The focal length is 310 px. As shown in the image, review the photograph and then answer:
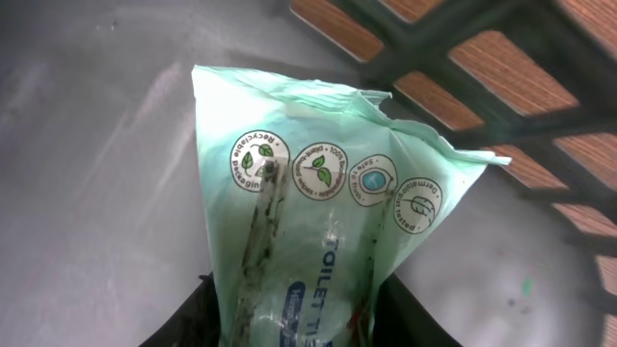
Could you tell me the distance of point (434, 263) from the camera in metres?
0.115

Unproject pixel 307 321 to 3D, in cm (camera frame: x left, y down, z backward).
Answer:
(0.0, 3.4, -7.1)

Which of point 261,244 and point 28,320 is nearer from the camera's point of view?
point 261,244

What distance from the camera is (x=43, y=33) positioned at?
84 mm

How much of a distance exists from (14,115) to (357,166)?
0.094 meters

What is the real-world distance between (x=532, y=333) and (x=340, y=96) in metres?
0.125

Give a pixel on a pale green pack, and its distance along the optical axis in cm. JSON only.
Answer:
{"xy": [318, 201], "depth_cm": 7.0}

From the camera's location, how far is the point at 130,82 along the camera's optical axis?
0.090 meters

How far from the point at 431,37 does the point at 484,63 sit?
0.012 m

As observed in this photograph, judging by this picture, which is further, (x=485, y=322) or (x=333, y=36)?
(x=485, y=322)

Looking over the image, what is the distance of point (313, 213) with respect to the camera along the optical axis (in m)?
0.070

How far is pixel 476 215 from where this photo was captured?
0.114 m

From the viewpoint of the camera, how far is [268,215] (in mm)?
70

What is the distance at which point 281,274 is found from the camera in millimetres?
70

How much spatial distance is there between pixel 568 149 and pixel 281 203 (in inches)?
2.69

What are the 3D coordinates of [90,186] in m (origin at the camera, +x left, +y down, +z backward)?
(0.064, 0.003, -0.090)

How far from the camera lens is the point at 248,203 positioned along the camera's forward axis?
7.0cm
